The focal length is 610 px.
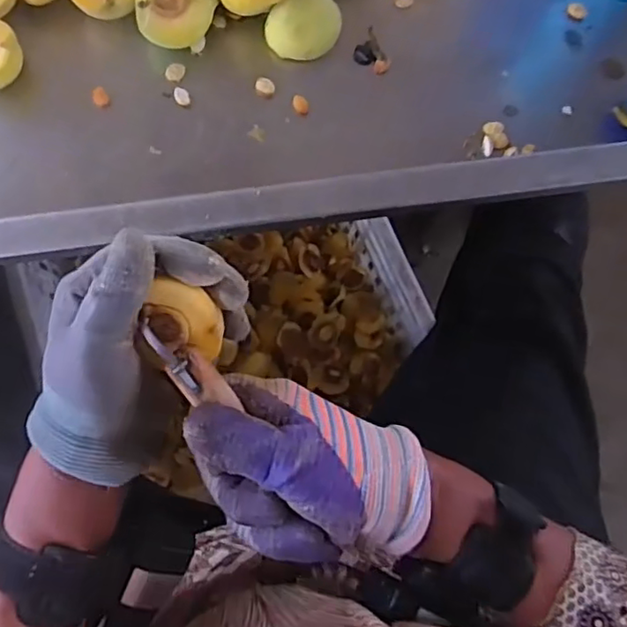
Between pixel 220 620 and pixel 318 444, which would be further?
pixel 220 620

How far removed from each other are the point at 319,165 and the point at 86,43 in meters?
0.22

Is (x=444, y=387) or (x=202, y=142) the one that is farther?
(x=444, y=387)

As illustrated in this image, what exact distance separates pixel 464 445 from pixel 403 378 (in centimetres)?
9.6

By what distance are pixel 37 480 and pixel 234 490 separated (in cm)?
10.0

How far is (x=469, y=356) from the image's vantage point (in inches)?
25.57

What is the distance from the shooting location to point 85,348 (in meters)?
0.28

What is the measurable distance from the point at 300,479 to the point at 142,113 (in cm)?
31.3

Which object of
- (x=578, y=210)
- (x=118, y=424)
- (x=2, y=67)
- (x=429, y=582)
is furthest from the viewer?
(x=578, y=210)

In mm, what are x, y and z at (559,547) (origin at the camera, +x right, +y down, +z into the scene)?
(125, 117, 338)

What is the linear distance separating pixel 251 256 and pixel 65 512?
400 millimetres

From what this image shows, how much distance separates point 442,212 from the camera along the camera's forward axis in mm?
821

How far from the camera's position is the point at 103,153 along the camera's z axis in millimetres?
452

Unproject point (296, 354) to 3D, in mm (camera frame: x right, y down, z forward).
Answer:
(-20, 40, 644)

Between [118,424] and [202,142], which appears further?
[202,142]

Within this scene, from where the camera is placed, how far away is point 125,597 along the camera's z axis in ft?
1.11

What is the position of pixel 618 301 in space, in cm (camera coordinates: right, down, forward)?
(53.6, -2.8, 112.4)

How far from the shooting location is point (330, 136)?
46.6cm

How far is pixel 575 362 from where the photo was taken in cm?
59.9

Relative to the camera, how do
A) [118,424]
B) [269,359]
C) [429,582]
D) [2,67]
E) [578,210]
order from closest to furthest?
[118,424], [429,582], [2,67], [269,359], [578,210]

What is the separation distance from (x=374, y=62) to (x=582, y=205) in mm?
350

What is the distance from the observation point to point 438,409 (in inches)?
26.23

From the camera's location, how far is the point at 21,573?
0.30m
